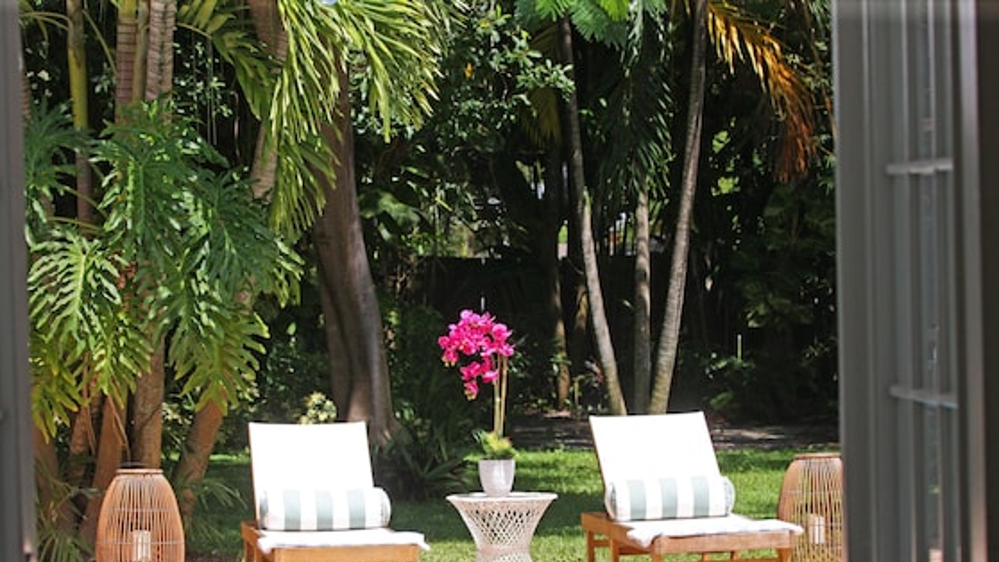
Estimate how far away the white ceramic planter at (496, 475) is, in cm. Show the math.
Endpoints: (496, 459), (496, 496)
Actual size: about 19.8 cm
Apparent size = 496 - 459 = 37 px
Focal length: about 2720 px
Depth = focal length * actual size / apparent size = 2720 * 19.8 / 37 = 1455.6 cm
